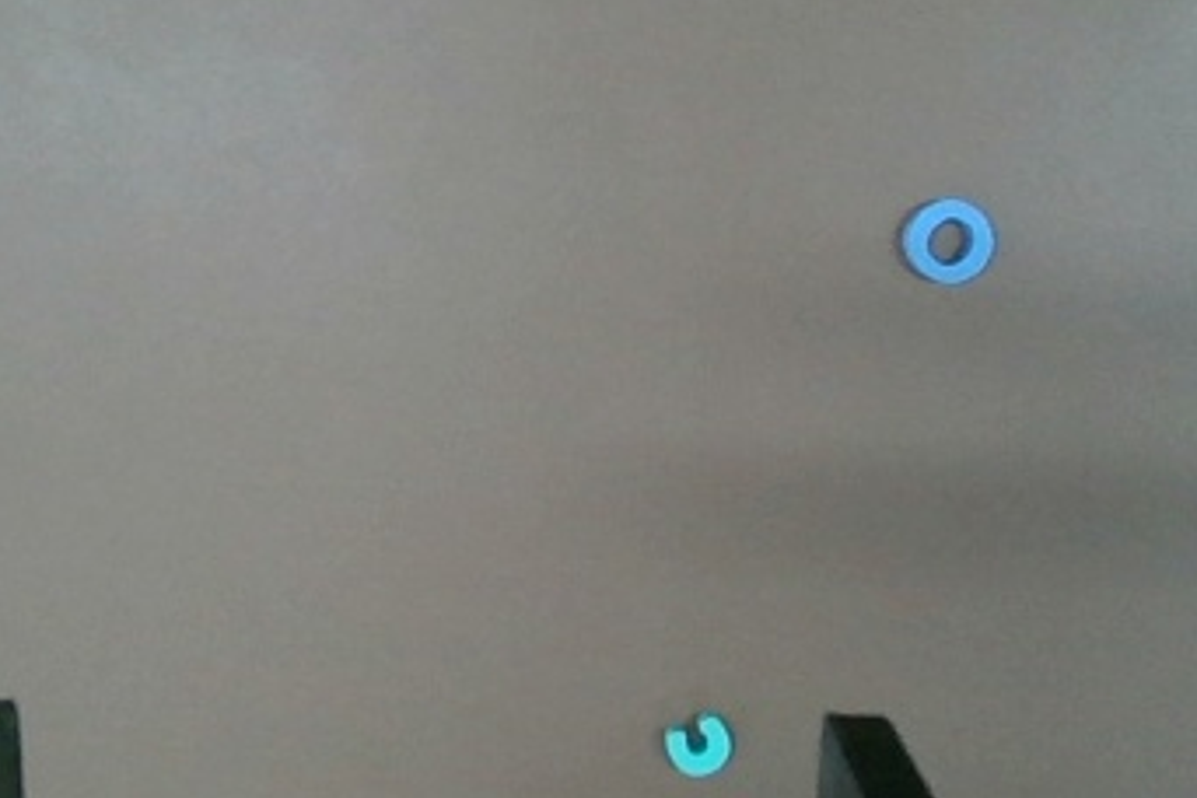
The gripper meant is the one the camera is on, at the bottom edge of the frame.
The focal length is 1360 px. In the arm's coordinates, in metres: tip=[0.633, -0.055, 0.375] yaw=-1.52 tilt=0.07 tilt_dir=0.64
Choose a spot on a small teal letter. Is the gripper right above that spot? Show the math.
Small teal letter: at (698, 743)
Going straight down, the gripper lands at: (523, 397)
Offset right in the image ≈ 0.069 m
Offset up in the image ≈ -0.142 m
Image right, in the arm's axes = (cos(yaw), sin(yaw)) = (cos(-1.52), sin(-1.52)) = (0.051, -0.999)
Image up, in the arm's axes = (-sin(yaw), cos(yaw)) = (0.999, 0.051)
Move = offset right × image right + offset up × image up = 0.069 × (0.051, -0.999) + (-0.142) × (0.999, 0.051) = (-0.138, -0.076) m
New position = tip + move = (0.633, -0.055) + (-0.138, -0.076) = (0.495, -0.131) m
Length of the move = √((-0.138)² + (-0.076)²) = 0.158 m
Lined up (within 0.02 m)? 0.158 ≥ 0.02, so no
